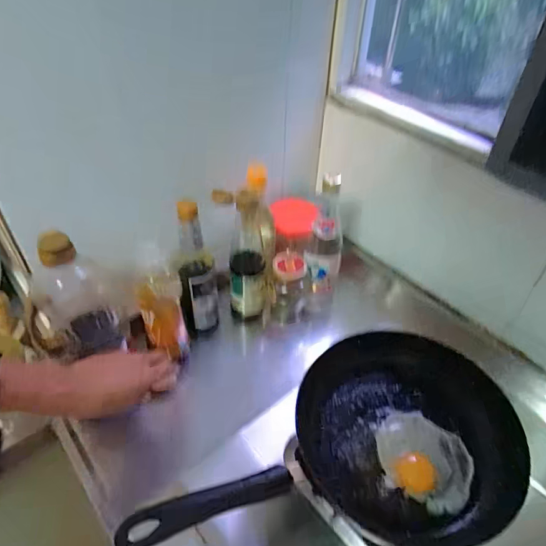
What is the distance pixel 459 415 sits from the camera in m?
0.54

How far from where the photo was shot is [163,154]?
2.250 ft

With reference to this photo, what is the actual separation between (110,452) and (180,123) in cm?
49.9

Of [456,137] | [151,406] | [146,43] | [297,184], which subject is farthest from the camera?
[297,184]

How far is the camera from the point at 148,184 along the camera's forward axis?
2.459 ft

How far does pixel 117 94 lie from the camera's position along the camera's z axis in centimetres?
52.6

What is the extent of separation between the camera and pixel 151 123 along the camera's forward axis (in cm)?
60.2

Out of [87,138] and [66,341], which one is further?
[87,138]

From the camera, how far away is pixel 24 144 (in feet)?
2.16

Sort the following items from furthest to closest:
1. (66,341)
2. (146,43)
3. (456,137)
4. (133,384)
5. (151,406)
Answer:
1. (151,406)
2. (456,137)
3. (66,341)
4. (133,384)
5. (146,43)

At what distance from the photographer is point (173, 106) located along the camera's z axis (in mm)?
561

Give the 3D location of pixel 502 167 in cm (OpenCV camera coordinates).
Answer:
(31.3, -14.4, 58.3)

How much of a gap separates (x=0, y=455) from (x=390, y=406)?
543 mm

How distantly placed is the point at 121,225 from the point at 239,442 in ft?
1.53

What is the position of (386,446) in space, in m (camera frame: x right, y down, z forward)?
(0.142, 0.217, 0.535)

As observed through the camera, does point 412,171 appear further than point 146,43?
Yes

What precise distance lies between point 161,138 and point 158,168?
85 millimetres

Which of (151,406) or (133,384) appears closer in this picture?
(133,384)

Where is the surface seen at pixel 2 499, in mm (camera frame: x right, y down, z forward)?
(-377, 315, 592)

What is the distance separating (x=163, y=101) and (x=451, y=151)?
0.41 m

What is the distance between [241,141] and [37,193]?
38.3 cm

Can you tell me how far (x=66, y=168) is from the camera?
2.314 ft

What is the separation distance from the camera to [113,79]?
1.604 feet
